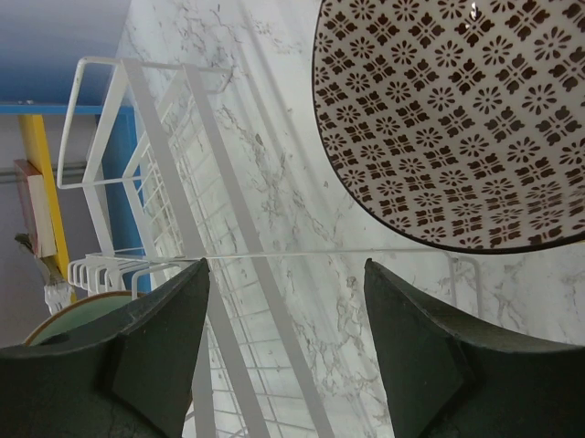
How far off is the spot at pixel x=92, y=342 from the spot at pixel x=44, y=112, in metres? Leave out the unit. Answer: 0.578
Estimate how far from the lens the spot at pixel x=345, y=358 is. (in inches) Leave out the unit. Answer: 12.4
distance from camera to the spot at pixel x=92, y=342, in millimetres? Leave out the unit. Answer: 69
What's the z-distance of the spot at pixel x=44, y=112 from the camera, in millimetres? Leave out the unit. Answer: 515
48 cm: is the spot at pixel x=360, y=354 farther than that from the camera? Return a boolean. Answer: False
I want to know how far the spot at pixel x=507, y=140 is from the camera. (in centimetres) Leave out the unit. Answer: 12.6
